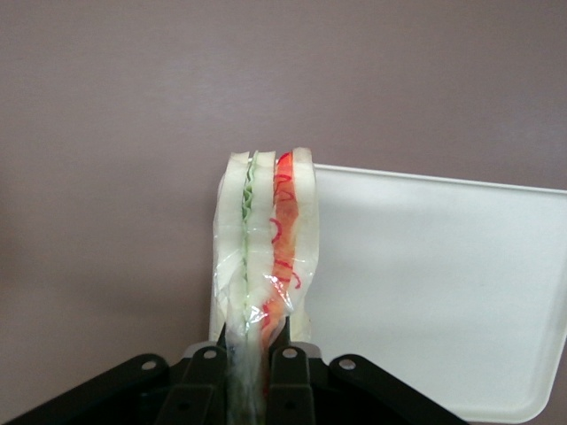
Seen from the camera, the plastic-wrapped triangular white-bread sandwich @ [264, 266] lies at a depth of 0.151 m.
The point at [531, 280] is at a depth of 0.362 m.
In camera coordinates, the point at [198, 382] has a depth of 0.100 m.
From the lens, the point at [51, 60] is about 0.303 m away.
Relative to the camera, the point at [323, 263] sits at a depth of 0.347 m.
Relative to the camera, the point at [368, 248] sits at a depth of 0.347 m.
